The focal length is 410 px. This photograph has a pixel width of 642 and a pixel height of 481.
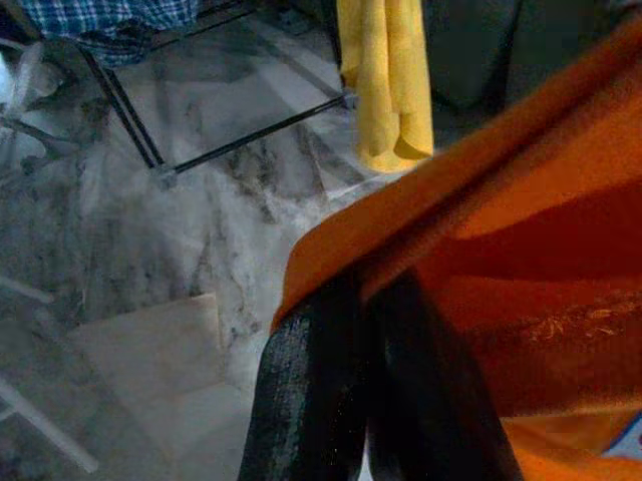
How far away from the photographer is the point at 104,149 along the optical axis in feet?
3.647

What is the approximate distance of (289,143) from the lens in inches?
41.47

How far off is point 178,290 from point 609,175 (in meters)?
0.860

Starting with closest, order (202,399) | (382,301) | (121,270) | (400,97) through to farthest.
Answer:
(382,301) < (400,97) < (202,399) < (121,270)

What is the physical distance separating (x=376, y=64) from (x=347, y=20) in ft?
0.270

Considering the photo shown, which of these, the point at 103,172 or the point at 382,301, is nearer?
the point at 382,301

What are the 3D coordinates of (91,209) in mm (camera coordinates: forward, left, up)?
(994, 575, 76)

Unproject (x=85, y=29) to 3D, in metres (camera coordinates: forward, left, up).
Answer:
(0.350, 0.209, 0.185)

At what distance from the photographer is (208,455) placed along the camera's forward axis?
2.228 ft

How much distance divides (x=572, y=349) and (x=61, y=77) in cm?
147.7

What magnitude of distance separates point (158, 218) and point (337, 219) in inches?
38.00

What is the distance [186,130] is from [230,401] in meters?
0.746

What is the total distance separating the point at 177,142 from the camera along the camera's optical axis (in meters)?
1.095

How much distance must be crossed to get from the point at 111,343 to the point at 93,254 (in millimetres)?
234

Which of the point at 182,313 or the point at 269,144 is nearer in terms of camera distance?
the point at 182,313

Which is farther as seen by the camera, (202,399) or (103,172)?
(103,172)

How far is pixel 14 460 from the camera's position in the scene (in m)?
0.699

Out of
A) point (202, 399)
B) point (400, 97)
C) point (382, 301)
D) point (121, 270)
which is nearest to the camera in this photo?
point (382, 301)

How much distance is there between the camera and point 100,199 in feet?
3.314

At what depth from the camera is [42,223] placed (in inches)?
38.71

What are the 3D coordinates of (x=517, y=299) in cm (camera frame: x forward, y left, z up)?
(9.8, -4.7, -1.4)

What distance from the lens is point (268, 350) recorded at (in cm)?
6.5

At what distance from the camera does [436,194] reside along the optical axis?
0.210 feet
